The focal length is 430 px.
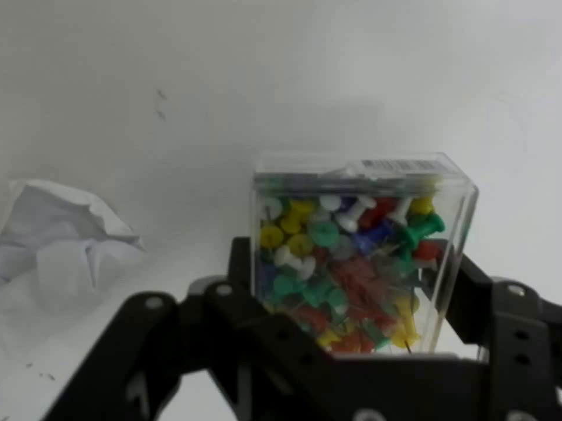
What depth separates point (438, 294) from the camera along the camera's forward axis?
0.15m

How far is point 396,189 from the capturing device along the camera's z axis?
0.490ft

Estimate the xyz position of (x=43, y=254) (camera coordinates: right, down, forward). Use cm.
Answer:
(-11.1, 2.0, 19.6)

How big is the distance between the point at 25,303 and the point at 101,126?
0.359 ft

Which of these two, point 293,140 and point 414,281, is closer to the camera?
point 414,281

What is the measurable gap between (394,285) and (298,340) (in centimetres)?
7.4

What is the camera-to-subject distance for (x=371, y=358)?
0.321ft

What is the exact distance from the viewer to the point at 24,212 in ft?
0.65

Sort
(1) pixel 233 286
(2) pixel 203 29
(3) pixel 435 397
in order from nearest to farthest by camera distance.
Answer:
1. (3) pixel 435 397
2. (1) pixel 233 286
3. (2) pixel 203 29

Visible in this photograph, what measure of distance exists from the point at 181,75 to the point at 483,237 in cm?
16.8

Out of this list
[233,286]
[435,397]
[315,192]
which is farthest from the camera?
[315,192]

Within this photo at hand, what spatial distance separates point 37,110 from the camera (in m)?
0.19

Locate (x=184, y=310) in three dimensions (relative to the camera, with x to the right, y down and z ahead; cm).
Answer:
(-2.7, 2.8, 11.8)

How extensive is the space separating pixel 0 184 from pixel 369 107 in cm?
17.8

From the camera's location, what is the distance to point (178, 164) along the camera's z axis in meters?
0.20

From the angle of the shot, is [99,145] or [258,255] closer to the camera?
[258,255]

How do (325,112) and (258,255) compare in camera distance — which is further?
(325,112)

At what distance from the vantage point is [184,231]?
21.6 cm

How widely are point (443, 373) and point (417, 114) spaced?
0.428 ft

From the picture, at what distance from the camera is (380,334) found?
16.3 cm

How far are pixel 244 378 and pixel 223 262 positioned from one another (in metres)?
0.13

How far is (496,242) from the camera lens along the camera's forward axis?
0.744ft

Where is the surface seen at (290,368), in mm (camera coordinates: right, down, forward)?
(2, 31, 84)
